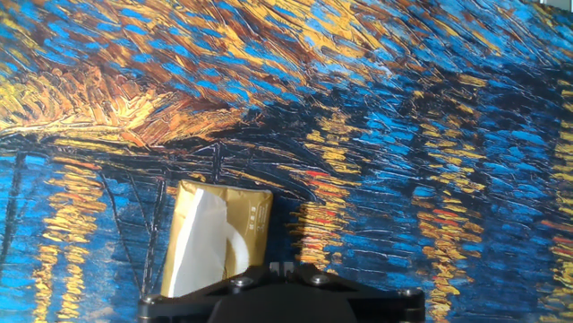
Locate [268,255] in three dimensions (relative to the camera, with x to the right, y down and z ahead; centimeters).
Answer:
(-2.0, 9.5, 39.8)

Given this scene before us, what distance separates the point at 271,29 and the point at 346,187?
180 millimetres

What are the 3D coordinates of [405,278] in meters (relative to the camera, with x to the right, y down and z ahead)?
(0.116, 0.120, 0.406)

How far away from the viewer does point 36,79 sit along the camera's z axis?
0.396 metres

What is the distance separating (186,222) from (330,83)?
0.678ft

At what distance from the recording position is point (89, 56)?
40.2 cm

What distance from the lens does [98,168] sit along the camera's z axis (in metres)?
0.393

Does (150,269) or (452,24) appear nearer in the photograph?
(150,269)

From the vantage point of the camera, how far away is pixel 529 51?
436 millimetres

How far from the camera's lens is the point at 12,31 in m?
0.398

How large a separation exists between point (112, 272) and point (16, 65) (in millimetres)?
221

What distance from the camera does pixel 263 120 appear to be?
1.344ft

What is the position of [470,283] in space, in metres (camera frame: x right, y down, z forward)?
(0.183, 0.126, 0.410)

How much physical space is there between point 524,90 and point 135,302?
1.474 feet

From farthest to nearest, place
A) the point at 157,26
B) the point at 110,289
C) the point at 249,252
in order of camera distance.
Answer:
the point at 157,26, the point at 110,289, the point at 249,252

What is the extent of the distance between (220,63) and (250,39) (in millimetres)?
39

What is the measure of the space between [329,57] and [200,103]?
0.464 feet

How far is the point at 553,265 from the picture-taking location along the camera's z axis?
1.370 ft

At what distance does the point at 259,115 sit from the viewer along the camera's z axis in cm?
41.0

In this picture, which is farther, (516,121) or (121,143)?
(516,121)

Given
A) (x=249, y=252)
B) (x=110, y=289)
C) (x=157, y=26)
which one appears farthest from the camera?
(x=157, y=26)

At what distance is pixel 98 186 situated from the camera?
0.392 m
